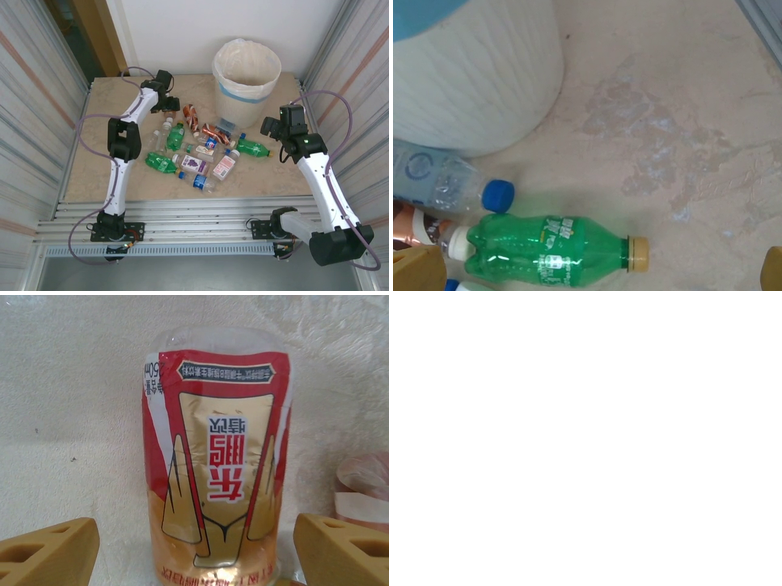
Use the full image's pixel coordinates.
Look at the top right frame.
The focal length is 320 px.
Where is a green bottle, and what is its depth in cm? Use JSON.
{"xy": [554, 250], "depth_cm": 26.2}
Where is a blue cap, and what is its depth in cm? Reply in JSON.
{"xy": [498, 195], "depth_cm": 30.5}
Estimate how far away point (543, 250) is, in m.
0.264
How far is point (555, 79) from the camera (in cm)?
35.5
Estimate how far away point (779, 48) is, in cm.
41.8
